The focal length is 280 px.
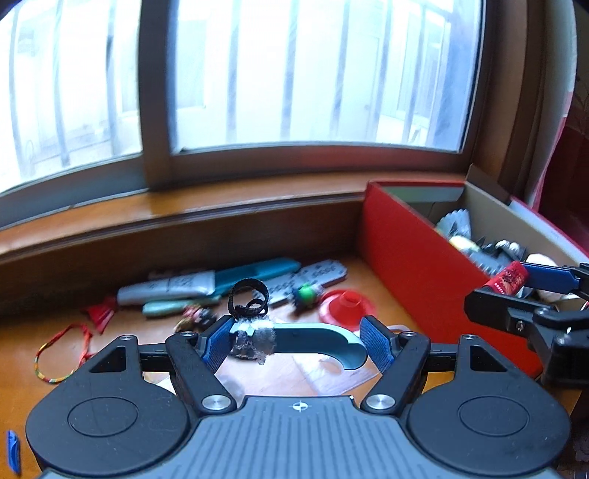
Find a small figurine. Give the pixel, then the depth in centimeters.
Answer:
(195, 317), 29.0 centimeters

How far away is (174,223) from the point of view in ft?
1.032

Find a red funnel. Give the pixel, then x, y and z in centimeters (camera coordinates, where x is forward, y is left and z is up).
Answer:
(346,306), at (31.4, -6.0, -7.7)

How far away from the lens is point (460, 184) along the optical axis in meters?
0.458

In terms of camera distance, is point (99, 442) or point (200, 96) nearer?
point (99, 442)

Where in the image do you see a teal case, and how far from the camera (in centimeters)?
(257,269), 37.1 centimeters

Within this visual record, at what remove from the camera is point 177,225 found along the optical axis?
316 mm

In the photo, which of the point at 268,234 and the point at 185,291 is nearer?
the point at 185,291

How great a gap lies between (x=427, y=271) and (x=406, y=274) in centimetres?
4.1

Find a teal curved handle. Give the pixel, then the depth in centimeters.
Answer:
(318, 339), 13.6 centimeters

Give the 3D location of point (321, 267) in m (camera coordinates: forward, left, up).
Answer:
(0.395, -0.038, -0.040)

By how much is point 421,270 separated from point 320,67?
464 mm

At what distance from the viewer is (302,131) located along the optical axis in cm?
58.5

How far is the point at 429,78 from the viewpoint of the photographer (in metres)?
0.612

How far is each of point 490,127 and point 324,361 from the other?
680 mm

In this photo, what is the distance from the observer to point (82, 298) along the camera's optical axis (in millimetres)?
299

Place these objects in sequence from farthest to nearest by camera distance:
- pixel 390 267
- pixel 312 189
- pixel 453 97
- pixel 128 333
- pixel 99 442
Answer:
pixel 453 97
pixel 312 189
pixel 390 267
pixel 128 333
pixel 99 442

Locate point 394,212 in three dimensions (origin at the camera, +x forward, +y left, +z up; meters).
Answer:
(0.345, -0.128, 0.035)

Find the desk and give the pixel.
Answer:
[18, 334]

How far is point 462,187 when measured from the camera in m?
0.462

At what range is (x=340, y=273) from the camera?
15.25 inches

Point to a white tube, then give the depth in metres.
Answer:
(167, 288), 0.313 metres

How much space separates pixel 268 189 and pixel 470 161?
56.9 centimetres
